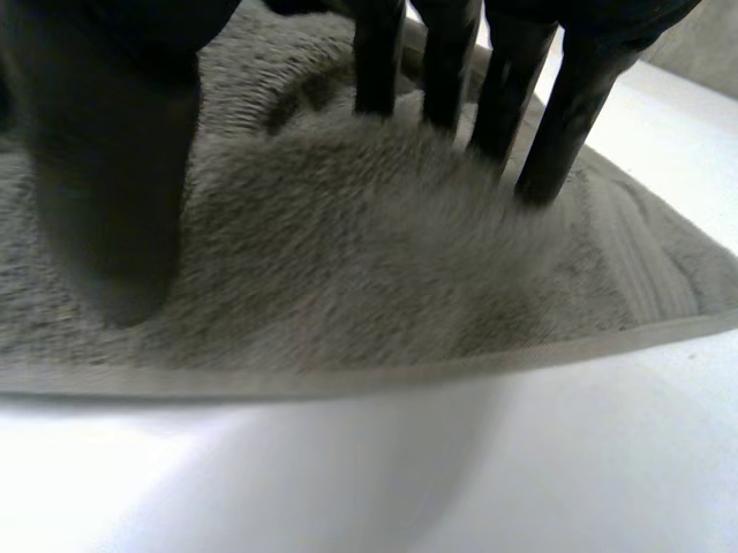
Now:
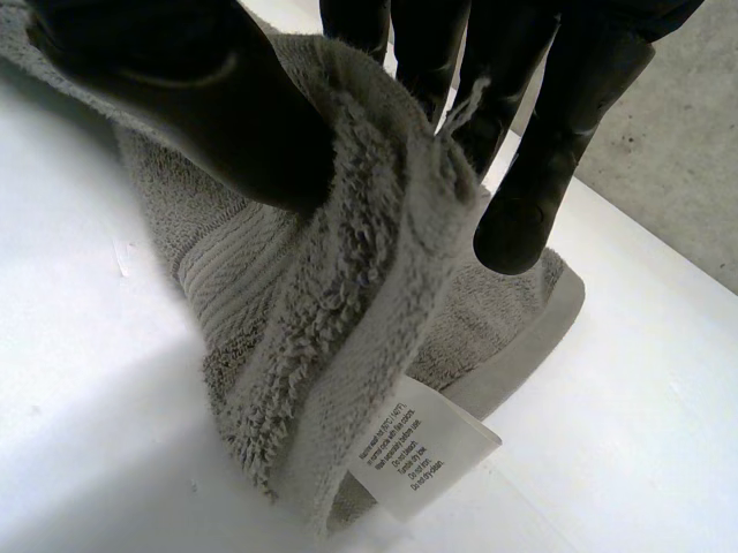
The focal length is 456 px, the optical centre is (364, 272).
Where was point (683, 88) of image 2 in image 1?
out of view
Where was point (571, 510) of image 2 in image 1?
out of view
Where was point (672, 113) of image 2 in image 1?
out of view
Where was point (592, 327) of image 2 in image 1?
out of view
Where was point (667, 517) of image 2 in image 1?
out of view
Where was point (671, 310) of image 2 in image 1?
out of view
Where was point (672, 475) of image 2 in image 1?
out of view
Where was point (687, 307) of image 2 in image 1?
out of view
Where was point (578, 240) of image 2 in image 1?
out of view
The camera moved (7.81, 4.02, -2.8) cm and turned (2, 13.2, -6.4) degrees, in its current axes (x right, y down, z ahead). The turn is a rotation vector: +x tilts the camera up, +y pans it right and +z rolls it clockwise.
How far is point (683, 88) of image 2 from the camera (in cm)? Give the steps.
Same point in image 1: out of view, so can't triangulate
Depth ≈ 54.5 cm
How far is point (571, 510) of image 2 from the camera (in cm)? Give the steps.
Same point in image 1: out of view, so can't triangulate
Depth ≈ 20.0 cm
